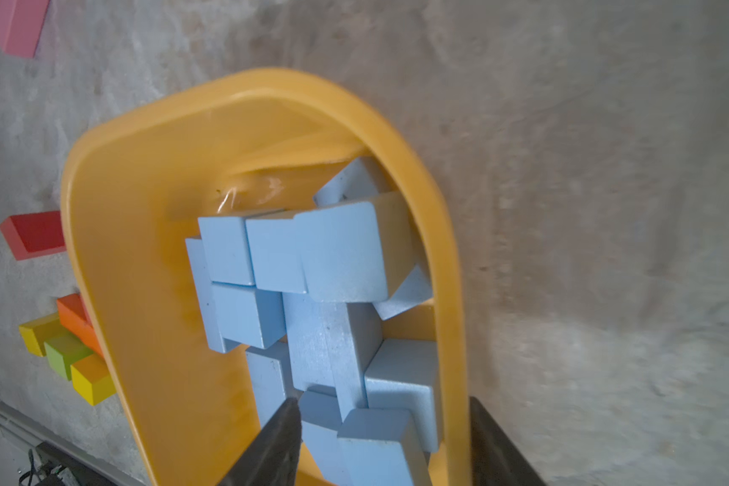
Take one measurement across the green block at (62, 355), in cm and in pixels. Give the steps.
Actual size ≈ 3.7 cm
Edge pixels: (52, 368), (77, 338)
Size in pixels = √((77 − 52)² + (368 − 338)²) = 39 px
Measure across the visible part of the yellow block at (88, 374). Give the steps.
Actual size ≈ 4.0 cm
Edge pixels: (81, 359), (102, 400)
Size in pixels = √((102 − 81)² + (400 − 359)²) = 46 px
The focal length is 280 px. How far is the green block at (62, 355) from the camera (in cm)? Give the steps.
Depth = focal length × actual size ÷ size in pixels = 280 × 3.7 ÷ 39 = 26.6 cm
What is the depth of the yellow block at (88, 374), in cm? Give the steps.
Depth = focal length × actual size ÷ size in pixels = 280 × 4.0 ÷ 46 = 24.3 cm
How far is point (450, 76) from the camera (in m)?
0.109
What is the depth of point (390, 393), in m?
0.109
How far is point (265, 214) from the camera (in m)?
0.125
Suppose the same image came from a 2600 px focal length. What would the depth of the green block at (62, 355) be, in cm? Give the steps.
Depth = focal length × actual size ÷ size in pixels = 2600 × 3.7 ÷ 39 = 246.7 cm
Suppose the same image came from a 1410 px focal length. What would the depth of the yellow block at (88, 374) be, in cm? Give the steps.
Depth = focal length × actual size ÷ size in pixels = 1410 × 4.0 ÷ 46 = 122.6 cm
